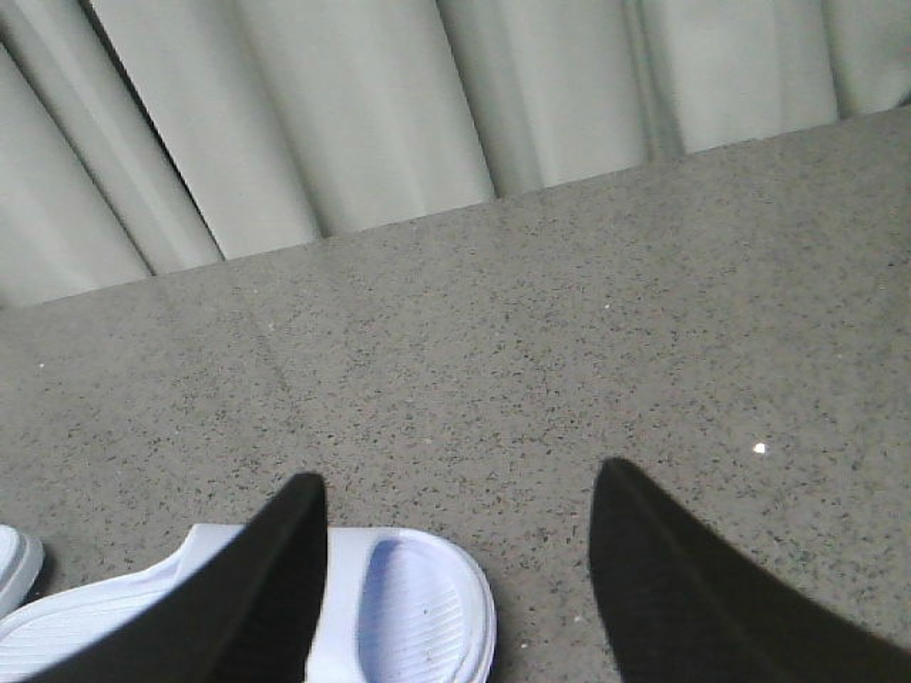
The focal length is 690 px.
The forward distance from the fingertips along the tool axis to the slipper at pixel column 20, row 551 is 20.5 centimeters.
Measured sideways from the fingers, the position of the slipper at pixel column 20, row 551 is 22.6 centimeters left.
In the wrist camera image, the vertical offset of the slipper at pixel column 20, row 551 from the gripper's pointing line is 16.6 centimeters down.
